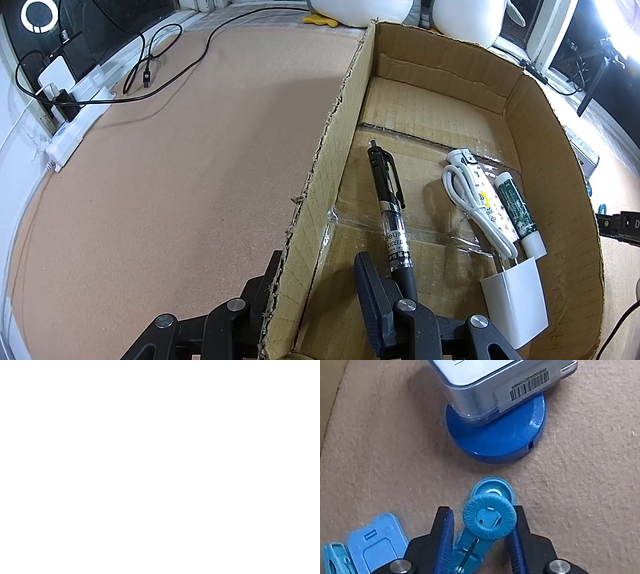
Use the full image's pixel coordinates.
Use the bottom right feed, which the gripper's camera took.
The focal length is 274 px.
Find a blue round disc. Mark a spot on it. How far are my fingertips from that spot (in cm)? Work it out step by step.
Where the fingertips would meet: pixel (482, 519), depth ≈ 12.9 cm
Blue round disc: pixel (500, 433), depth ≈ 12.4 cm
Ahead = object depth - fingertip depth = 12.4 - 12.9 = -0.5 cm
Right of the fingertips ≈ 0.8 cm
Down from the fingertips ≈ -4.1 cm
Straight-line distance = √(ahead² + right² + down²) = √((-0.5)² + 0.8² + (-4.1)²) = 4.2 cm
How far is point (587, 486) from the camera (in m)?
0.123
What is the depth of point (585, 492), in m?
0.122
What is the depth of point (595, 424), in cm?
13.1
